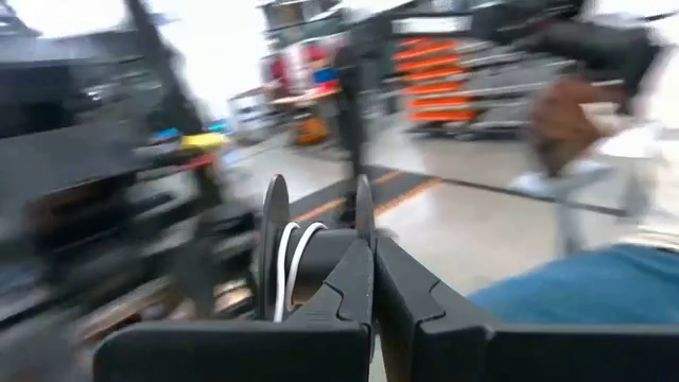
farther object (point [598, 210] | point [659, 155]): point [598, 210]
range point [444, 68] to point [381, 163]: 1.18 m
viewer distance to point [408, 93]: 3.95 m
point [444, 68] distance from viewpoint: 3.56 m
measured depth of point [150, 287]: 0.18 m
